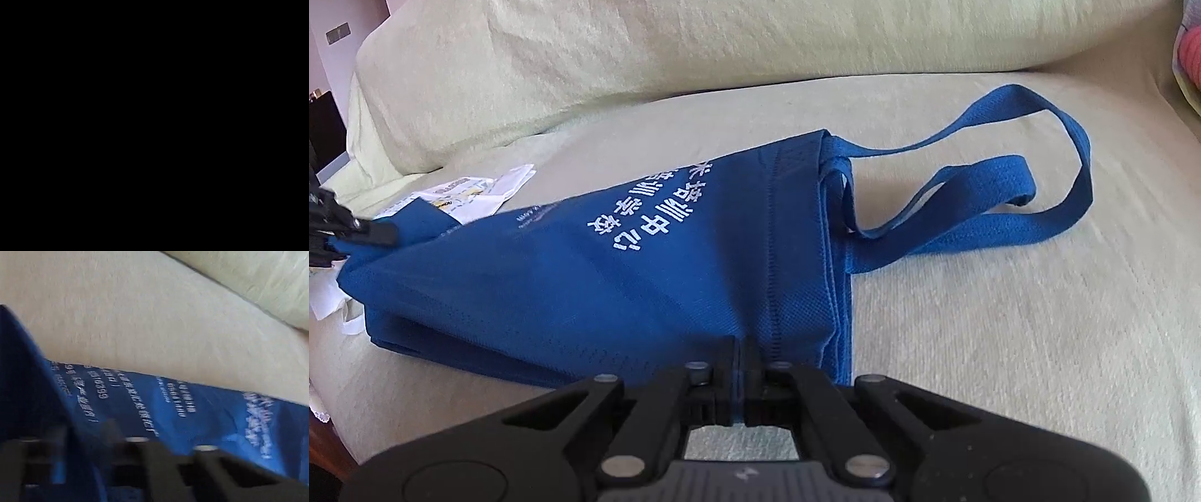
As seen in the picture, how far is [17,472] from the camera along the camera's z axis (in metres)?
0.076

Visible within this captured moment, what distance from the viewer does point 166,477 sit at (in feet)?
0.271

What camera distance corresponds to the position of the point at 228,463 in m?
0.092

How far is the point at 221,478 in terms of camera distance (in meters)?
0.082

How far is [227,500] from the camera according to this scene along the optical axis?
7.2 cm
